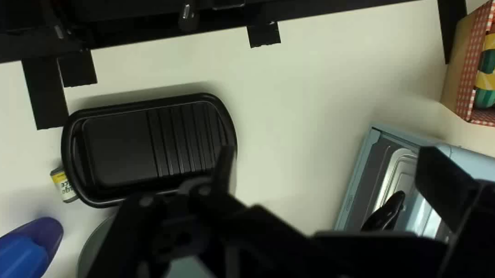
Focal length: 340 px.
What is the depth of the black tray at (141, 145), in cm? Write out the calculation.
Physical span ≈ 25.9 cm
Edges: (63, 163), (235, 137)
Span in the image = sqrt((235 - 63)^2 + (163 - 137)^2) = 174 px
Depth = focal length * physical span / span in the image = 340 * 25.9 / 174 = 50.6 cm
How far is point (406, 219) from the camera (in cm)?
39.5
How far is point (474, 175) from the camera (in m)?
0.388
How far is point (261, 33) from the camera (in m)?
0.539
